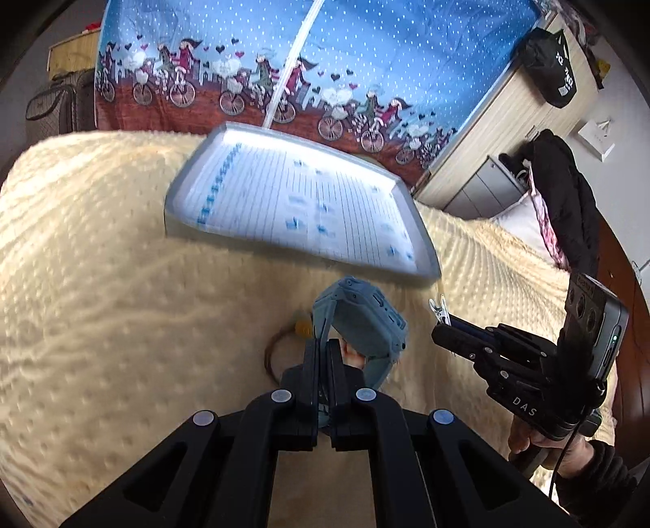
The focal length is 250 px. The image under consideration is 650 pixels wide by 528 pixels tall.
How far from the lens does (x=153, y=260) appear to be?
0.644 feet

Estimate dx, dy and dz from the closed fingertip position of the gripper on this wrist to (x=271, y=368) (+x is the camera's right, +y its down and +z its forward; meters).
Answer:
(-0.042, 0.038, 0.071)

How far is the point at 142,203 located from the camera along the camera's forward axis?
0.692 ft

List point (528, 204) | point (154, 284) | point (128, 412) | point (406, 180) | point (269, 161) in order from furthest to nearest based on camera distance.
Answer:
point (406, 180)
point (528, 204)
point (269, 161)
point (154, 284)
point (128, 412)

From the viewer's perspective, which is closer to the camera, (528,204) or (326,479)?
(326,479)

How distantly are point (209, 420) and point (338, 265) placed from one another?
0.23 metres

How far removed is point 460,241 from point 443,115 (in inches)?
26.47

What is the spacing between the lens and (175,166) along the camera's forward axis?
0.26 metres

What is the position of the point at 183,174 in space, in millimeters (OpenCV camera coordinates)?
(-163, -129, 245)

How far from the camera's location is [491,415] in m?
0.27

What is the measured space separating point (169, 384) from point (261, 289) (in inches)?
4.99

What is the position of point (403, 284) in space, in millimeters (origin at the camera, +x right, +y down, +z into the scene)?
(107, 1, 315)

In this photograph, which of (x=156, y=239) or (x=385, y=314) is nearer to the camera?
(x=385, y=314)

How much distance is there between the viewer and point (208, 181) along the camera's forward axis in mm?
283

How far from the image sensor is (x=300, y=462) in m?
0.16

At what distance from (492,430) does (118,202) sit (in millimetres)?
558

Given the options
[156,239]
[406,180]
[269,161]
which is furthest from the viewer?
[406,180]

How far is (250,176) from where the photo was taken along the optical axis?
31.7 cm

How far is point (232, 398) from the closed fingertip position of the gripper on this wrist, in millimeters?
96

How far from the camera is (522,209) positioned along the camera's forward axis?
720 mm

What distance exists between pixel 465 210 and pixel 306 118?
94.3cm

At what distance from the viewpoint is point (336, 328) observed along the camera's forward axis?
0.14 meters

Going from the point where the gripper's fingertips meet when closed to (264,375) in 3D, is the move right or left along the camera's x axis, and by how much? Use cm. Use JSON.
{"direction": "left", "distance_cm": 4.7}

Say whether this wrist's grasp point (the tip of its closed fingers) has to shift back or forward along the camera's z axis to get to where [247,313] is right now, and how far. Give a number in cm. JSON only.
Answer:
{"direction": "forward", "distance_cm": 8.9}

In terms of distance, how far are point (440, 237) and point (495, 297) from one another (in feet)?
0.53

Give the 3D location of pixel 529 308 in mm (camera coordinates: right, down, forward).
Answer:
(480, 57, 426)
